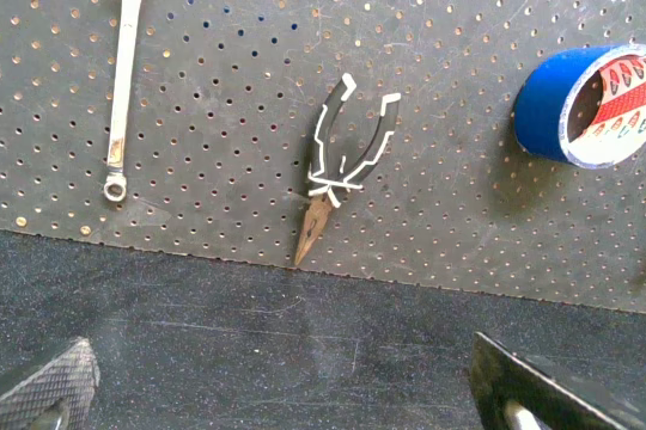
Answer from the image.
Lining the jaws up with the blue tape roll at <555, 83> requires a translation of 8.2 inches right and 1.3 inches up.
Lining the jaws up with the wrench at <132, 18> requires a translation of 4.6 inches left and 3.1 inches up.
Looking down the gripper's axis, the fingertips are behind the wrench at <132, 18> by 9.3 inches.
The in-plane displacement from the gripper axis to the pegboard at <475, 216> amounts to 7.1 inches right and 3.7 inches down.
